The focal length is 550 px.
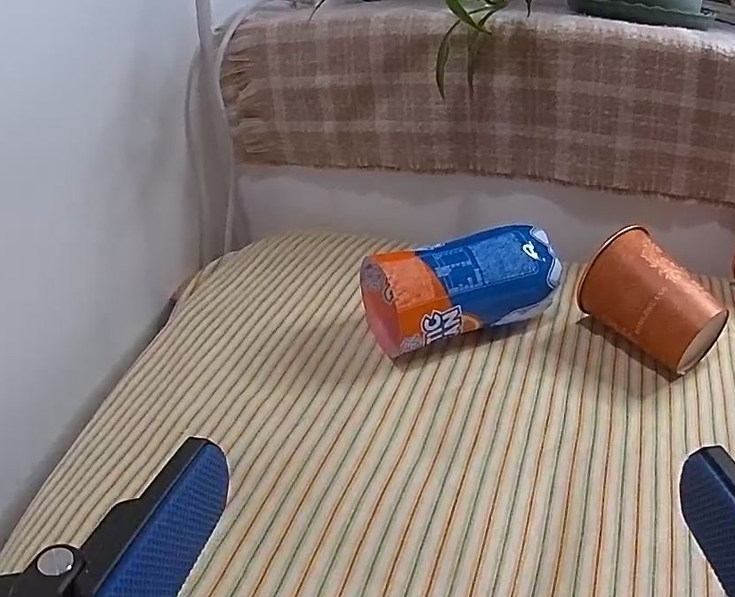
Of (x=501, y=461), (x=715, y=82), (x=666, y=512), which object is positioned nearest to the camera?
(x=666, y=512)

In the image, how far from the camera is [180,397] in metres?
0.34

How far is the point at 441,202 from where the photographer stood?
466mm

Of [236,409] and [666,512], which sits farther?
[236,409]

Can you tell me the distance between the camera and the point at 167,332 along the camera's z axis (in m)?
0.40

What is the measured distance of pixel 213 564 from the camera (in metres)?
0.23

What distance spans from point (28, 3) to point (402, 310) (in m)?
0.32

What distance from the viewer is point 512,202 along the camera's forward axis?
44.3 centimetres

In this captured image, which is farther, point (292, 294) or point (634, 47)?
point (292, 294)

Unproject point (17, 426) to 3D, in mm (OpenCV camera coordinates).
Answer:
(-248, 88, 319)

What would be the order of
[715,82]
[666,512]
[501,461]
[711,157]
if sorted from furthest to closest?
[711,157] > [715,82] > [501,461] > [666,512]

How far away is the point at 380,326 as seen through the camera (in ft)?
1.15

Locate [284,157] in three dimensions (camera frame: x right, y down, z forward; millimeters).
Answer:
(-78, -128, 490)

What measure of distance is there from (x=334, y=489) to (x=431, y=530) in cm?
5.5

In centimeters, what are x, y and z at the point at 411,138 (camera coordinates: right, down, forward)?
(3.4, -13.1, 43.5)

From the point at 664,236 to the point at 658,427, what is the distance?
0.650ft

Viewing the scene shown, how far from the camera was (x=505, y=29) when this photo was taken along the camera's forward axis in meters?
0.36

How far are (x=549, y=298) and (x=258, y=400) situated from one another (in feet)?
0.65

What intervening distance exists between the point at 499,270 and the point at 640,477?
151mm

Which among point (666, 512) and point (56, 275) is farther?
point (56, 275)

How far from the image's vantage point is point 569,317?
14.56 inches

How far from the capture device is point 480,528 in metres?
0.24

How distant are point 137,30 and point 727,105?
461 millimetres
